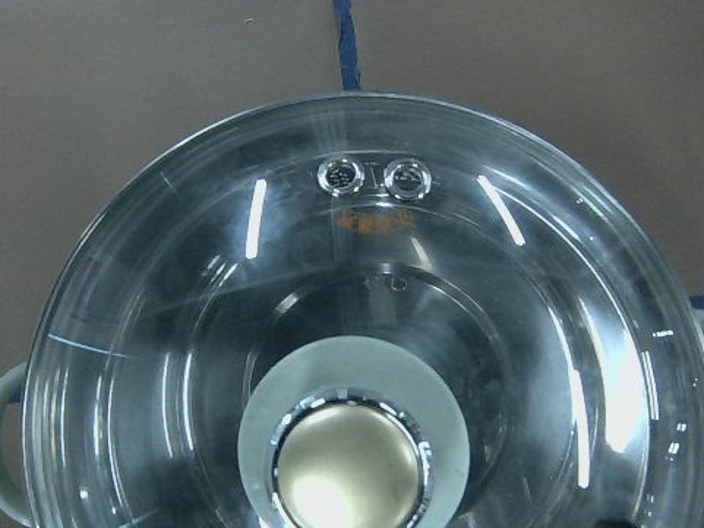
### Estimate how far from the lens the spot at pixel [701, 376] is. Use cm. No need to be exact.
23

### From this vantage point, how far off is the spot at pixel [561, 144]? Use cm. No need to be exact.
37

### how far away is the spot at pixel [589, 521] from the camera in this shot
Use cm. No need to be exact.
26

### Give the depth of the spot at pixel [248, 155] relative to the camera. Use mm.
255

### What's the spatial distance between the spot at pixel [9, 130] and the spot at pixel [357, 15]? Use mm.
214

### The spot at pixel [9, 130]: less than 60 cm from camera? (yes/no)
yes

